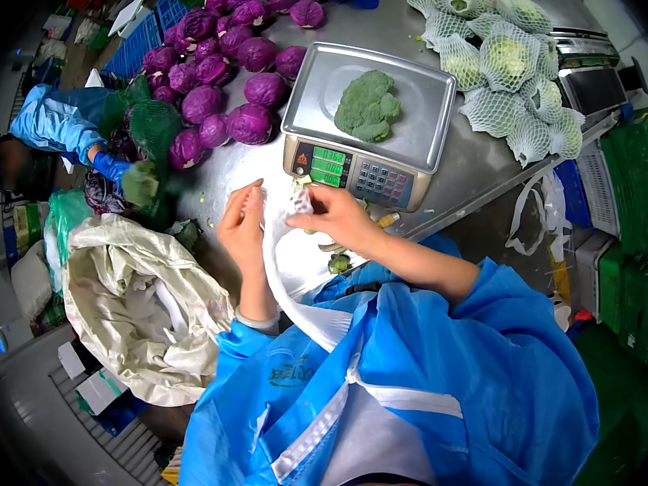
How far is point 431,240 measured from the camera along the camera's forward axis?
654 mm

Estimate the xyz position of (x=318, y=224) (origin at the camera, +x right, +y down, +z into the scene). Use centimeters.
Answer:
(-0.7, -2.2, 30.7)

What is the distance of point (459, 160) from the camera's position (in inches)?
20.69

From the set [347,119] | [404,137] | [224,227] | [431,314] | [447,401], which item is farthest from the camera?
[404,137]

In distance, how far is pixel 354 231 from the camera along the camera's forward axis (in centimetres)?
31.0

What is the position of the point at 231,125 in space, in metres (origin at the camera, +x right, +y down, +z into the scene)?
(-0.221, -0.281, 0.519)

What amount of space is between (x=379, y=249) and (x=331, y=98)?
1.166 feet

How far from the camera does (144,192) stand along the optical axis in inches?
19.51

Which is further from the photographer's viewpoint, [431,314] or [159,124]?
[159,124]

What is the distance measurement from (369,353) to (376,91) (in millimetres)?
399

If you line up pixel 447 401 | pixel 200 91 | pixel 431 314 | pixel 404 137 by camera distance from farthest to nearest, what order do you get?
pixel 200 91, pixel 404 137, pixel 431 314, pixel 447 401

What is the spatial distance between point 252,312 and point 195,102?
57.5 cm

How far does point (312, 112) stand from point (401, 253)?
357mm

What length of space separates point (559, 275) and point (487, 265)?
171.1cm

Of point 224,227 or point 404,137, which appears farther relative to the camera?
point 404,137

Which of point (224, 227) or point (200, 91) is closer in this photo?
point (224, 227)

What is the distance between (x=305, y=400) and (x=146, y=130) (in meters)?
0.706

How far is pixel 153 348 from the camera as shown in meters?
0.599

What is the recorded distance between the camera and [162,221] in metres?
0.698

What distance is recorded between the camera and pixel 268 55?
49.7 cm

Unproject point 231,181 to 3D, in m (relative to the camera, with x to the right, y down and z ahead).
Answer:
(-0.264, -0.176, 0.659)

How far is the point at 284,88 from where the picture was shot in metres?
0.534

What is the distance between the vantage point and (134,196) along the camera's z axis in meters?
0.482
